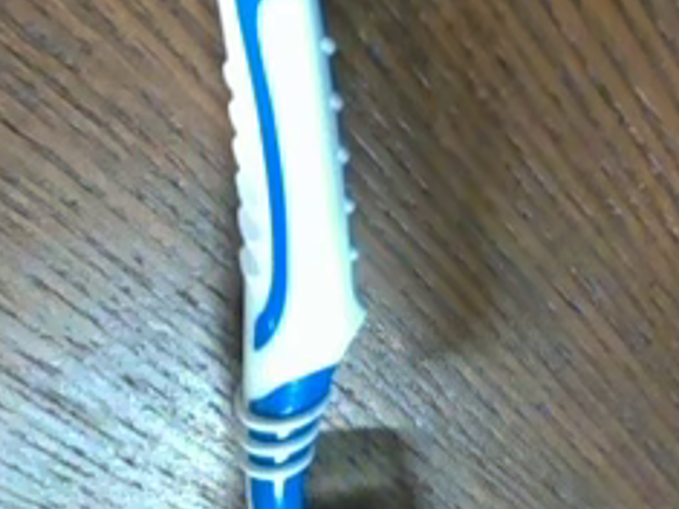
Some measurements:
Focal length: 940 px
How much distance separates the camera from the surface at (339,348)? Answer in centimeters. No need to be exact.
Approx. 9 cm

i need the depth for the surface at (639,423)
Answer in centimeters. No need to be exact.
Approx. 12 cm

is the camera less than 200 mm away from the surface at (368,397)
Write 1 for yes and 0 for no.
1

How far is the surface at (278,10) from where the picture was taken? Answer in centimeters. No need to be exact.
Approx. 7 cm

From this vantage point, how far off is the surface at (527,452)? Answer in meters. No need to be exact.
Approx. 0.12 m

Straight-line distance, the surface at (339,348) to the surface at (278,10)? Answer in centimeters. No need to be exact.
Approx. 3 cm

